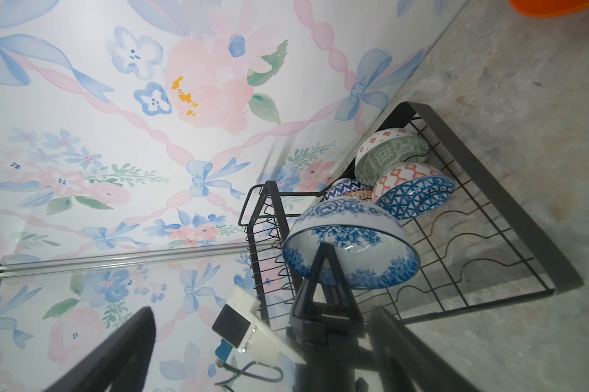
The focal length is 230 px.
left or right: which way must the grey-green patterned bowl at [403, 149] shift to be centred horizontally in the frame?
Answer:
left
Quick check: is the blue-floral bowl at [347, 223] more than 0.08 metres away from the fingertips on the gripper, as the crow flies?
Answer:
yes
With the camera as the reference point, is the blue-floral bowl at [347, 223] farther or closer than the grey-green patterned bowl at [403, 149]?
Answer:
closer
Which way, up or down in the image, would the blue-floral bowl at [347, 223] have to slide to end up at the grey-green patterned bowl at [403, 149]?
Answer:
up
